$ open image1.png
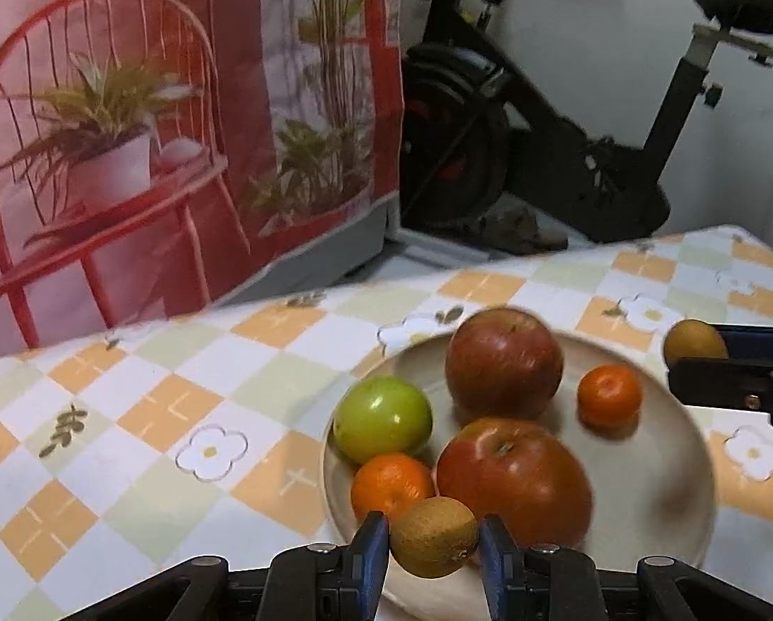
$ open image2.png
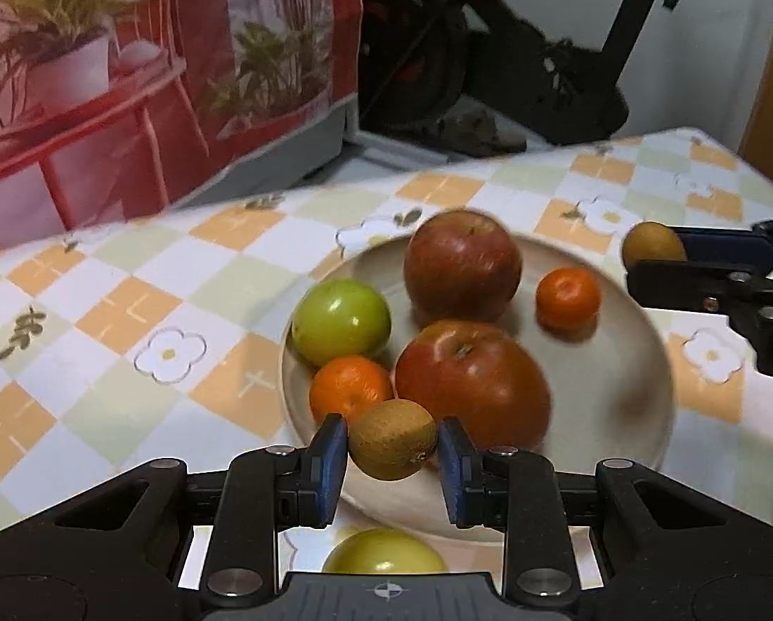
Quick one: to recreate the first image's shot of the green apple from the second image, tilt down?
No.
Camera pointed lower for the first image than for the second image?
No.
